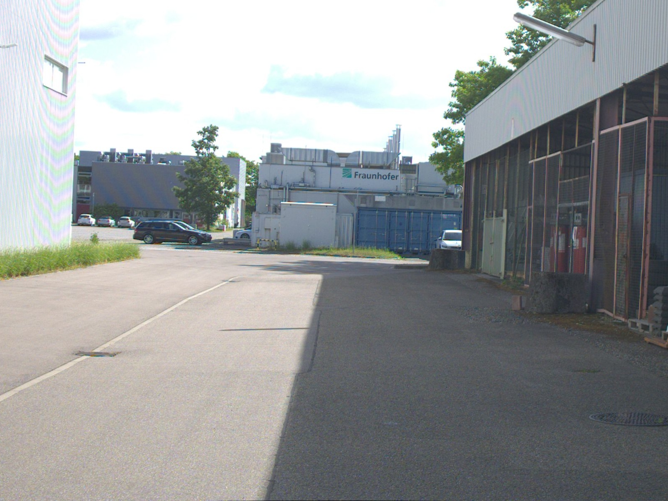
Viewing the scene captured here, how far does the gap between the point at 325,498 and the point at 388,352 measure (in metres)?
9.36

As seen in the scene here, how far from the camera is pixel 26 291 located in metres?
27.0

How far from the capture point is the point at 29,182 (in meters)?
43.3

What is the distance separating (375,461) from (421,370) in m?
5.78

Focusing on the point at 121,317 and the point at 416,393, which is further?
the point at 121,317

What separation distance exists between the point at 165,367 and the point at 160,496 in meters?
7.43

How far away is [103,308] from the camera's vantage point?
24190 millimetres

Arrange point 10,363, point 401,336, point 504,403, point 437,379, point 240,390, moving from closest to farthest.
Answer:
point 504,403 → point 240,390 → point 437,379 → point 10,363 → point 401,336

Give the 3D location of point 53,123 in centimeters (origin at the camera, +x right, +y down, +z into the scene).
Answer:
(-909, -410, 4634)

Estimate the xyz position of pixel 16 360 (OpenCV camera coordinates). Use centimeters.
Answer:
(-348, 119, 1567)

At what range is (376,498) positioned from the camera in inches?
313

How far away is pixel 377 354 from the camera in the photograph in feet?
55.6

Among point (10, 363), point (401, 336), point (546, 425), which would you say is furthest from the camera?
point (401, 336)

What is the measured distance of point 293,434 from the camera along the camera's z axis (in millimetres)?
10296

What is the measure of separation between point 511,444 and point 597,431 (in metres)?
1.14

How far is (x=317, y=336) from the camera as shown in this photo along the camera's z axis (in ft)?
64.9

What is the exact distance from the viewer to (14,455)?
30.6 ft

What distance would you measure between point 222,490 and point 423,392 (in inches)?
202

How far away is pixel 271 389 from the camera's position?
13.1m

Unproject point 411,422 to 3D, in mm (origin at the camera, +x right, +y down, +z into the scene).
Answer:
(598, 1316, 11039)

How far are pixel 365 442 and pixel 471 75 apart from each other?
53595mm

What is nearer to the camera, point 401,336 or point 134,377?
point 134,377

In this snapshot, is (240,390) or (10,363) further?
(10,363)
